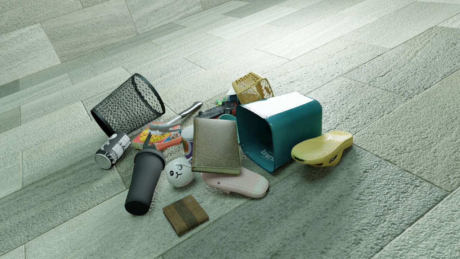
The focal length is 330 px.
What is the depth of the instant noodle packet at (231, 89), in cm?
145.0
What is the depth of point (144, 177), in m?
1.00
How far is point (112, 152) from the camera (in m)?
1.24
